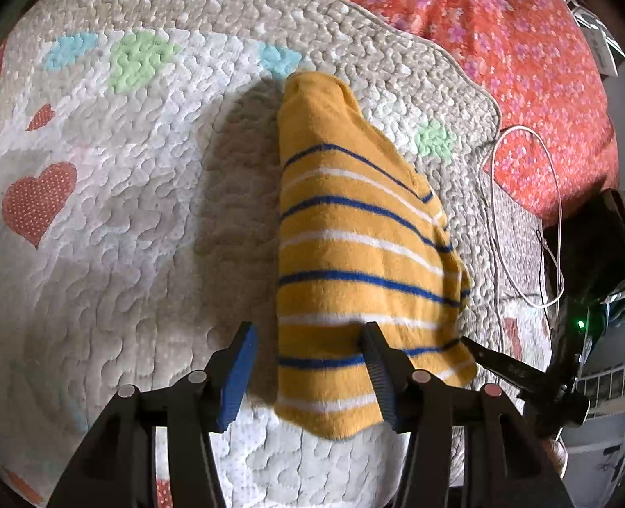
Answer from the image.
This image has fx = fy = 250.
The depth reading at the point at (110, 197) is 153 mm.
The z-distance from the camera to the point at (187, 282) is 154 mm.
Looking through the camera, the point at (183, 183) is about 174 mm away.
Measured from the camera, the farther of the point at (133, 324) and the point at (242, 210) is the point at (242, 210).
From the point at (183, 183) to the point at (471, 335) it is 359 mm.
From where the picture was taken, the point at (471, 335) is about 266 mm away.
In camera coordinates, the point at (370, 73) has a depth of 264 mm.
